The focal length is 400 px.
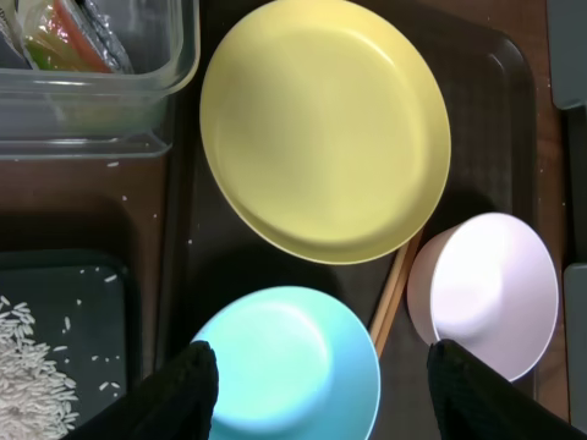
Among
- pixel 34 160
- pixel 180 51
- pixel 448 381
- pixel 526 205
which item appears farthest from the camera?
pixel 526 205

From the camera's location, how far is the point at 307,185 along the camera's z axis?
0.279 metres

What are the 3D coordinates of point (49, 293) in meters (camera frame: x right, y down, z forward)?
(-0.134, 0.041, 0.226)

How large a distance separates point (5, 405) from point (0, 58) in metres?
0.183

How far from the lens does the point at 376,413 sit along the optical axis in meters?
0.232

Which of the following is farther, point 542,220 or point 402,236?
point 542,220

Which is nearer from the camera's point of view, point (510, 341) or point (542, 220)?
point (510, 341)

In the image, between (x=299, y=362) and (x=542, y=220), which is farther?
(x=542, y=220)

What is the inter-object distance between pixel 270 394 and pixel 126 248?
0.129 m

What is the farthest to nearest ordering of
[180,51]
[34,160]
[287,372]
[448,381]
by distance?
1. [287,372]
2. [34,160]
3. [180,51]
4. [448,381]

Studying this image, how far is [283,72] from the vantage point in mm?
277

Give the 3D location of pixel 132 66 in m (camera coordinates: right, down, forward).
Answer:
(-0.097, -0.093, 0.246)

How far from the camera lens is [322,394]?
0.875ft

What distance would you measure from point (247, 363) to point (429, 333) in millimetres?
125

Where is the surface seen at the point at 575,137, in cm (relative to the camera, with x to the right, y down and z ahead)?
(26.5, -7.8, 35.4)

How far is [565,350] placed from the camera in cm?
35.3

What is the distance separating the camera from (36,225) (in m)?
0.228

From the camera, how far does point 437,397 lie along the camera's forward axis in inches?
3.22

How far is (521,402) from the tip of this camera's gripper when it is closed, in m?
0.047

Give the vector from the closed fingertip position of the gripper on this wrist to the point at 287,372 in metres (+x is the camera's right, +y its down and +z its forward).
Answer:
(-0.009, 0.067, 0.169)

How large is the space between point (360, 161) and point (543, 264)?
0.161m

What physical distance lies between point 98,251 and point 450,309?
0.255 metres

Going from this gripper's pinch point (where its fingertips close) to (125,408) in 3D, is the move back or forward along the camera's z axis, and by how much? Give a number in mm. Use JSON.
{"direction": "back", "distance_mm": 28}

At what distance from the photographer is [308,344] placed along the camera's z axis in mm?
269

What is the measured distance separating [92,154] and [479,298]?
11.84 inches

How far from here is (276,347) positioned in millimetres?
262

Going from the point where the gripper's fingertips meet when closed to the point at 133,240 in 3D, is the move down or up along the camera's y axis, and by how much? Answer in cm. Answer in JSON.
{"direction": "up", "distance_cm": 2.2}
